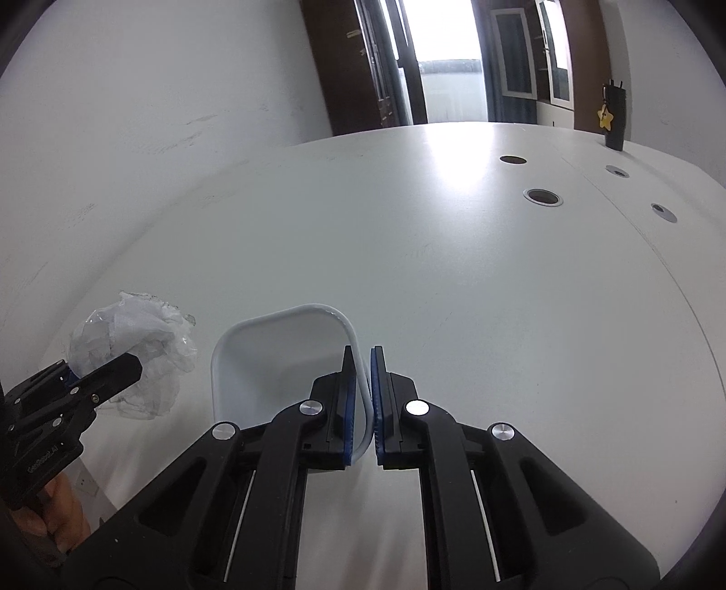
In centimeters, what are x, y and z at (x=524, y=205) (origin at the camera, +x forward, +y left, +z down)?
(33.2, -23.2, -11.7)

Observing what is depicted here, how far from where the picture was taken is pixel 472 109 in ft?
8.570

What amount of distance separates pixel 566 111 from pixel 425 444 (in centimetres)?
256.5

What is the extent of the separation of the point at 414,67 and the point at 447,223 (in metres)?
3.256

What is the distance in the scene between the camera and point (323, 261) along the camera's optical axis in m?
0.321

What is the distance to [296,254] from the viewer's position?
1.140 ft

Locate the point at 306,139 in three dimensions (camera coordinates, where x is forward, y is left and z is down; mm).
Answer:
(1804, 398, -1088)

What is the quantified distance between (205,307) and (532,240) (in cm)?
39.7

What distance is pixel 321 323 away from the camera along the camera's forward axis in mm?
114

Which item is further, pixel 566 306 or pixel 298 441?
pixel 566 306

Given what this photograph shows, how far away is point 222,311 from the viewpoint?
0.291 metres

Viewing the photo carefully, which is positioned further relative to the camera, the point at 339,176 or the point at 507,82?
the point at 507,82

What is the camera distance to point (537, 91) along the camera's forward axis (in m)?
1.833

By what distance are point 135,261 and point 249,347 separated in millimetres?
656

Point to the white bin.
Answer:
(272, 358)

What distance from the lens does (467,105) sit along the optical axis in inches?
102.60

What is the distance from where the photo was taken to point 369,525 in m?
0.116

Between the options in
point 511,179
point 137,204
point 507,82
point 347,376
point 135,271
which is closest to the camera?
point 347,376
